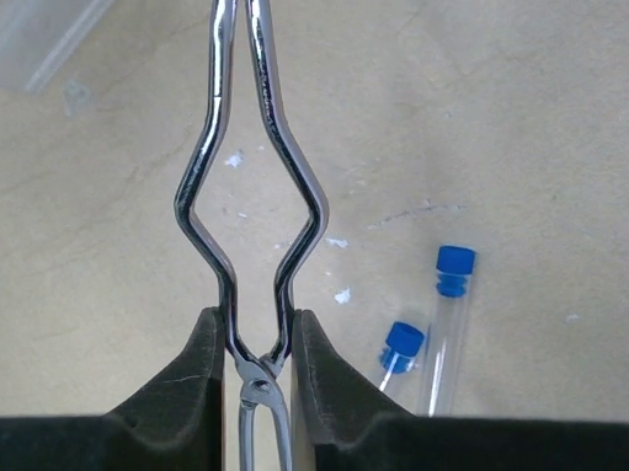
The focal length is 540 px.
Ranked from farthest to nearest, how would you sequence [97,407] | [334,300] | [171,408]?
[97,407] → [334,300] → [171,408]

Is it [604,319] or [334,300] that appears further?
[334,300]

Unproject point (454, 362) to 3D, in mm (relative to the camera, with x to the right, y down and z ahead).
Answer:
(53, 48, 205)

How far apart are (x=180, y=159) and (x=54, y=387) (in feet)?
0.460

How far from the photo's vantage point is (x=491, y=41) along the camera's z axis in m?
0.190

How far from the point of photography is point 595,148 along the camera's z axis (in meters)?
0.185

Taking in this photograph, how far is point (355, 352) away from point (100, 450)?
0.188 metres

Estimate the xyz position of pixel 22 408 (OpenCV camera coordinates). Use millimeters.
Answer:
(-158, 94, 271)

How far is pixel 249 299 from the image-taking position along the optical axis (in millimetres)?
226

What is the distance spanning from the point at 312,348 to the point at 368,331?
0.353 feet

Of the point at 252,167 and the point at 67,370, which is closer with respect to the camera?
the point at 252,167

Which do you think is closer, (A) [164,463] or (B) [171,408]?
(A) [164,463]

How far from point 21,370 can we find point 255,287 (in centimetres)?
14.6

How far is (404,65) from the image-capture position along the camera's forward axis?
0.652 feet

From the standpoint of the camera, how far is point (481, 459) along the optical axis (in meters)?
0.033

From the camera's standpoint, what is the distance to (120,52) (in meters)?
0.229

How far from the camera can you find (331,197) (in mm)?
211

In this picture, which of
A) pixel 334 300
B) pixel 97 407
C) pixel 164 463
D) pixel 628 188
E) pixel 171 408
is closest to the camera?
pixel 164 463

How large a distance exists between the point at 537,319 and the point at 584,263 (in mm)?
24

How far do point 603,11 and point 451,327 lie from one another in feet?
0.379

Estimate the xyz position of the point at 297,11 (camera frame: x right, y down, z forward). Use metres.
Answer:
(-0.007, -0.085, 0.207)

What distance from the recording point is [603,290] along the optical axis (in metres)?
0.189

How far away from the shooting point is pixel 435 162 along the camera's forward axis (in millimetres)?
199
